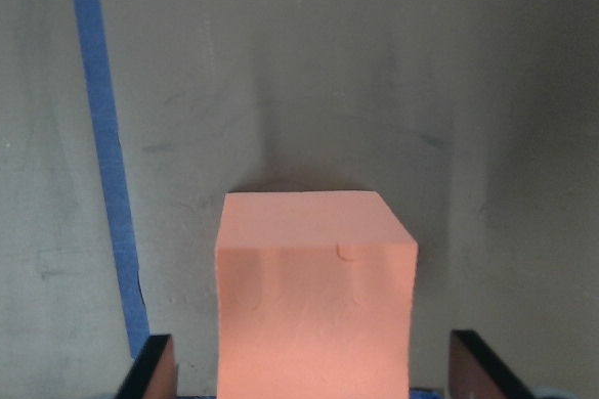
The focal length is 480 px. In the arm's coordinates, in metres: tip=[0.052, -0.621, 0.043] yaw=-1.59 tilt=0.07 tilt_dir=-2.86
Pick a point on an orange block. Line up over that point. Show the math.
Orange block: at (315, 265)
Where the gripper would land: (308, 345)
Gap right in the picture: about 0.001 m
Gap up in the picture: about 0.034 m
Picture right, in the arm's axes = (cos(yaw), sin(yaw)) = (cos(-1.59), sin(-1.59)) = (-0.019, -1.000)
Picture up, in the arm's axes = (-sin(yaw), cos(yaw)) = (1.000, -0.019)
Move = gap right * picture right + gap up * picture up = 0.001 * (-0.019, -1.000) + 0.034 * (1.000, -0.019) = (0.034, -0.002) m
New position = tip + move = (0.052, -0.621) + (0.034, -0.002) = (0.086, -0.623) m
Distance to move = sqrt(0.034^2 + (-0.002)^2) = 0.034 m
Lined up before moving (within 0.02 m)? 0.034 >= 0.02, so no
